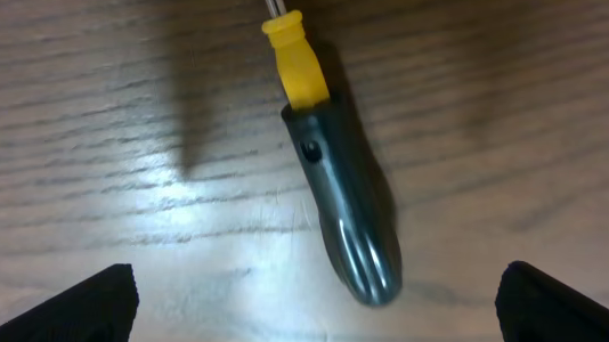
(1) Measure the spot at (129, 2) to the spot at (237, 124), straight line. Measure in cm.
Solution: 4.3 centimetres or so.
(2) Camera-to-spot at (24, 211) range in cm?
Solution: Approximately 12.1 centimetres.
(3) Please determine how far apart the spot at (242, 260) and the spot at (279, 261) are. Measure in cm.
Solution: Straight line: 1.4 centimetres.
